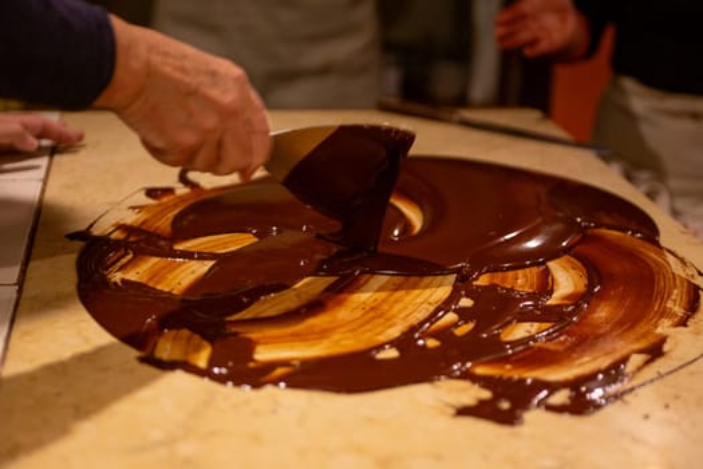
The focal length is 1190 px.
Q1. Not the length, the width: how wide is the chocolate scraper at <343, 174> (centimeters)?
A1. 10.5 centimeters

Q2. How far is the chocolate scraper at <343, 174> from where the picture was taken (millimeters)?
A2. 952 millimeters

